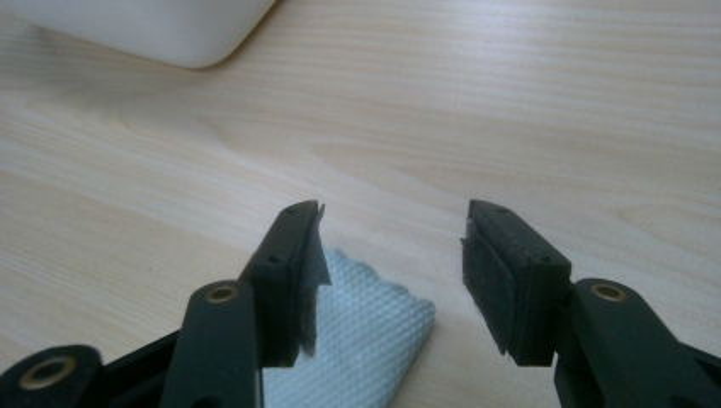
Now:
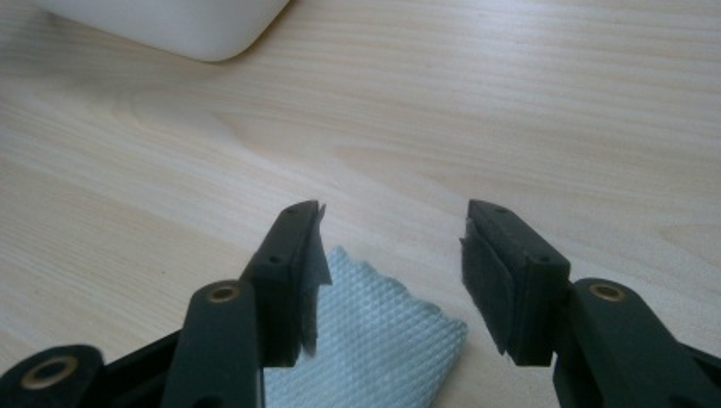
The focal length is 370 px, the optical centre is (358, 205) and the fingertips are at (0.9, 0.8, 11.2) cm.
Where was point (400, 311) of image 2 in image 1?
[371, 293]
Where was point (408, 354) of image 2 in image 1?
[379, 333]
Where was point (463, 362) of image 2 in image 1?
[431, 340]
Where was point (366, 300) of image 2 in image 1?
[339, 284]
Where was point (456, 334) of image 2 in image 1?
[424, 313]
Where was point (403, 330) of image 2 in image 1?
[374, 311]
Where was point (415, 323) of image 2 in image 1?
[385, 304]
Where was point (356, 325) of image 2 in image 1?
[330, 309]
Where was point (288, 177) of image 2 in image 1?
[268, 175]
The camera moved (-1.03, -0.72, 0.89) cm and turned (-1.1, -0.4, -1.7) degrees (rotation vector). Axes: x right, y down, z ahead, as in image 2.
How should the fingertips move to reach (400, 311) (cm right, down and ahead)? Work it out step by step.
Same point in image 1: (371, 293)
Lens distortion: small
Without the rotation = (371, 293) rotated by (1.1, 0.4, 1.7) degrees = (371, 286)
Parallax in x = 371 - 400 = -29 px
Pixels from centre = 371 - 358 = 13 px
Depth = (focal length * move right - pixels from centre * move ahead) / parallax = (370 * (-1.03) - 13 * 0.89) / (-29) = (-381.1 - 11.57) / (-29) = -392.67 / (-29) = 13.5 cm
Right of the camera = (x - centre x) * depth / focal length = (400 - 358) * 13.5 / 370 = 1.5 cm
Down from the camera = (y - centre y) * depth / focal length = (311 - 205) * 13.5 / 370 = 3.9 cm
From the fingertips = (right, down, depth) - fingertips = (1.5, 3.9, 13.5) - (0.9, 0.8, 11.2) = (0.6, 3.1, 2.3) cm
Is that point where the fingertips would close? no
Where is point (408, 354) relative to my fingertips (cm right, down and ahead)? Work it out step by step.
Same point in image 1: (379, 333)
Lens distortion: small
Without the rotation = (379, 333) rotated by (1.1, 0.4, 1.7) degrees = (378, 326)
Parallax in x = 378 - 408 = -30 px
Pixels from centre = 378 - 358 = 20 px
Depth = (focal length * move right - pixels from centre * move ahead) / parallax = (370 * (-1.03) - 20 * 0.89) / (-30) = (-381.1 - 17.8) / (-30) = -398.9 / (-30) = 13.3 cm
Right of the camera = (x - centre x) * depth / focal length = (408 - 358) * 13.3 / 370 = 1.8 cm
Down from the camera = (y - centre y) * depth / focal length = (354 - 205) * 13.3 / 370 = 5.4 cm
From the fingertips = (right, down, depth) - fingertips = (1.8, 5.4, 13.3) - (0.9, 0.8, 11.2) = (0.9, 4.6, 2.1) cm
Is that point where the fingertips would close? no
